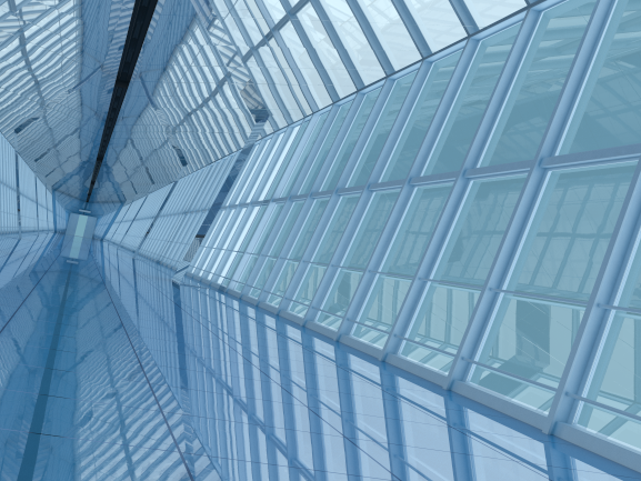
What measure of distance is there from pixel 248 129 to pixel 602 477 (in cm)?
2208

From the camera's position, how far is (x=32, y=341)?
732cm

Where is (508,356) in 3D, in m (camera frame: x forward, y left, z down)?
(32.65, -6.11, 3.56)

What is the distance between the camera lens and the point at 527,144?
34466 mm

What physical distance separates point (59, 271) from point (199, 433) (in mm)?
14328

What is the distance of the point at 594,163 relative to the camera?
8601mm

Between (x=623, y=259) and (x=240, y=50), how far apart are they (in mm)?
8419

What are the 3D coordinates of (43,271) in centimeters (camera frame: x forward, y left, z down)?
(1758, 489, 47)

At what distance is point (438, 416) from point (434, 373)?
2552 mm

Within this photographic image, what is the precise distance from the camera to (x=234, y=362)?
8.35m

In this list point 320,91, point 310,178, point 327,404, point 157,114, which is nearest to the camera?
point 327,404

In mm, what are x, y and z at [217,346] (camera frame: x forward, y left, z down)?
(9514, 970, 933)

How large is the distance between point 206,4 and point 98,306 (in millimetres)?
3770

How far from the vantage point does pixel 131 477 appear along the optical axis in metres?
3.84

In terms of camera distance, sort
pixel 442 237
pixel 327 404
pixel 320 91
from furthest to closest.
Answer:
1. pixel 320 91
2. pixel 442 237
3. pixel 327 404

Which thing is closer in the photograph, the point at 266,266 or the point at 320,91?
the point at 320,91

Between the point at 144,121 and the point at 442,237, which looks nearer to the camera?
the point at 442,237

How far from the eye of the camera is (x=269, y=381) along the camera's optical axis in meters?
7.49

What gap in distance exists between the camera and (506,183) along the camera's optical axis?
33081mm

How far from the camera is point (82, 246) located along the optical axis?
165ft

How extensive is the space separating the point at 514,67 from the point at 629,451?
620 centimetres

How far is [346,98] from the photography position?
66.8 ft

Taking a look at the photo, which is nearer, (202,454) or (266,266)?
(202,454)
